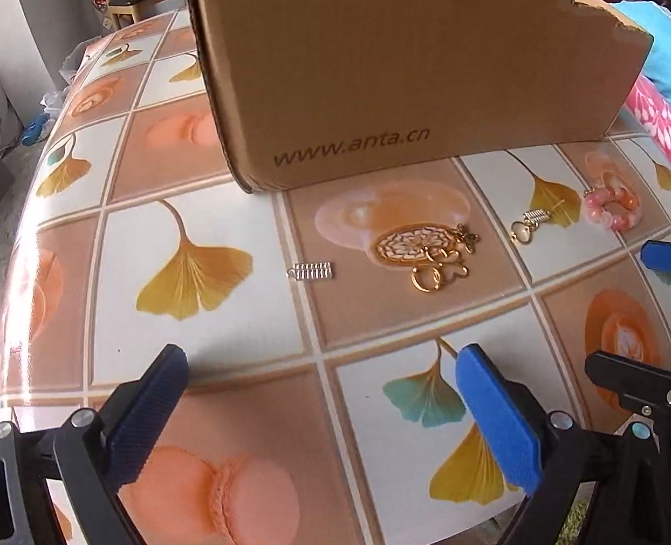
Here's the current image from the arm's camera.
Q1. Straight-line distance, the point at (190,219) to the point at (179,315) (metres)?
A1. It's about 0.047m.

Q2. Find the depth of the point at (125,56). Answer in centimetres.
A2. 24.2cm or so.

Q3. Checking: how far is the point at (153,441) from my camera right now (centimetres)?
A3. About 7.6cm from the camera.

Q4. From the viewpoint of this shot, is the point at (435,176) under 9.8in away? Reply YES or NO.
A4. YES

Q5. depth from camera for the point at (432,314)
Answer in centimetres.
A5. I'd say 12.4cm.

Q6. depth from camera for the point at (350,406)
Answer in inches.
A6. Its depth is about 4.2in.

